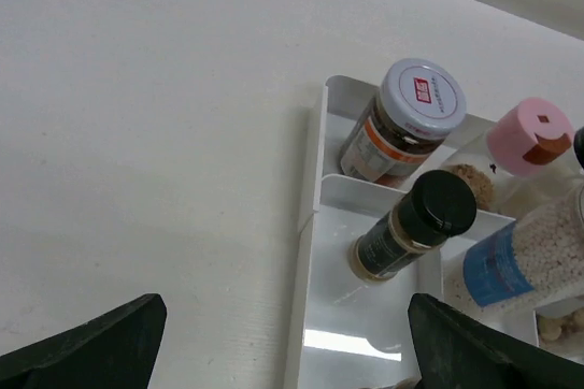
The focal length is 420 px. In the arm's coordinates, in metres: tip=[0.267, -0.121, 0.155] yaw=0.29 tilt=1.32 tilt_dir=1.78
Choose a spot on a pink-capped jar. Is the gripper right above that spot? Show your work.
Pink-capped jar: at (535, 132)
Where the gripper would land: (226, 370)
Error right in the picture ~ 0.181 m
Error up in the picture ~ 0.146 m
Picture right, in the arm's axes = (cos(yaw), sin(yaw)) = (cos(0.29), sin(0.29)) = (0.958, 0.286)
Picture up, in the arm's axes = (-sin(yaw), cos(yaw)) = (-0.286, 0.958)
Move = error right * picture right + error up * picture up = 0.181 * (0.958, 0.286) + 0.146 * (-0.286, 0.958) = (0.132, 0.192) m
Goal = tip + move = (0.267, -0.121) + (0.132, 0.192) = (0.399, 0.071) m
Length of the move = sqrt(0.132**2 + 0.192**2) = 0.233 m
Lined up (within 0.02 m)? 0.233 >= 0.02, so no
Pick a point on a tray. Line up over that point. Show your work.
Tray: at (351, 340)
Where the gripper would land: (226, 370)
Error right in the picture ~ 0.088 m
Error up in the picture ~ 0.025 m
Picture right, in the arm's axes = (cos(yaw), sin(yaw)) = (cos(0.29), sin(0.29)) = (0.958, 0.286)
Picture up, in the arm's axes = (-sin(yaw), cos(yaw)) = (-0.286, 0.958)
Move = error right * picture right + error up * picture up = 0.088 * (0.958, 0.286) + 0.025 * (-0.286, 0.958) = (0.077, 0.049) m
Goal = tip + move = (0.267, -0.121) + (0.077, 0.049) = (0.344, -0.072) m
Length of the move = sqrt(0.077**2 + 0.049**2) = 0.091 m
Lined up already (within 0.02 m)? 0.091 >= 0.02, so no
